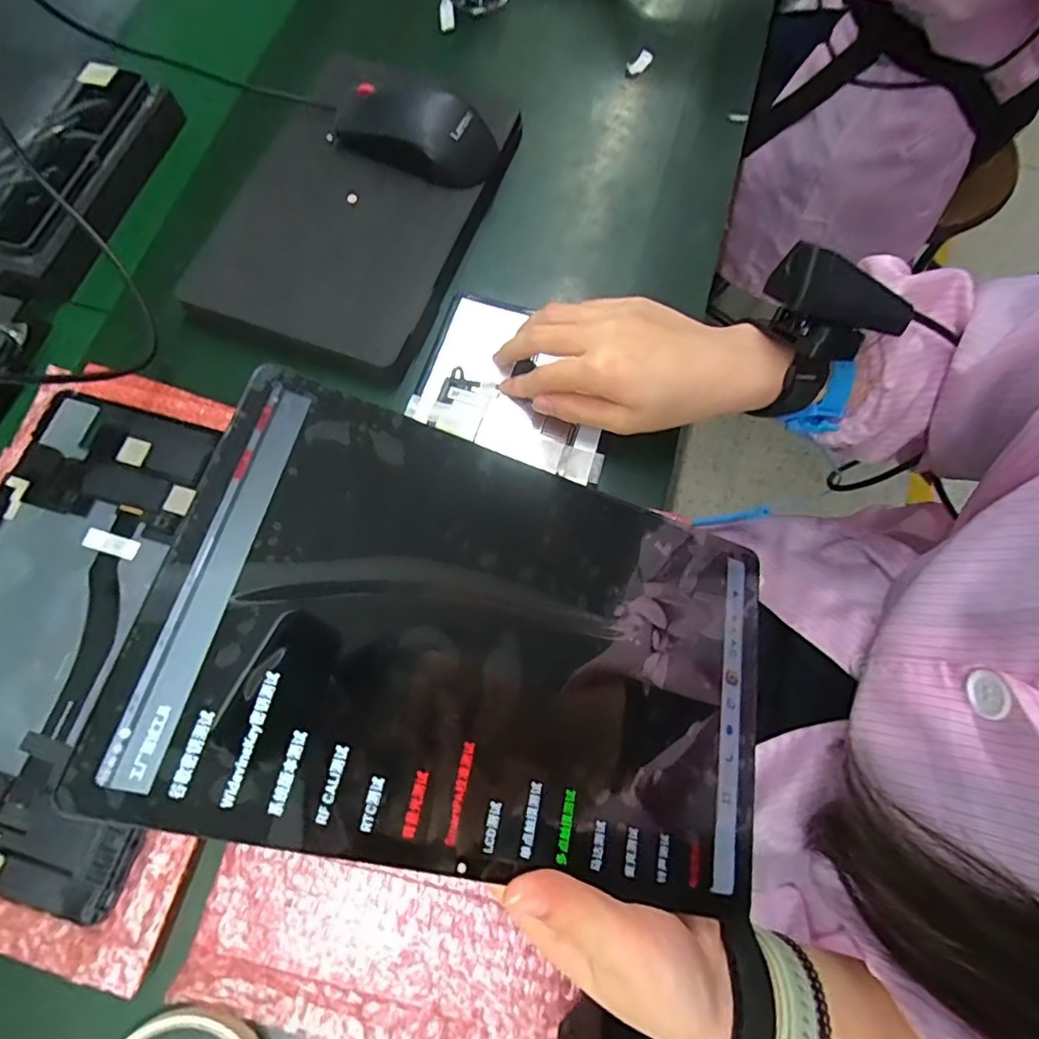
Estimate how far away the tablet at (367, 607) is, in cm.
23.3
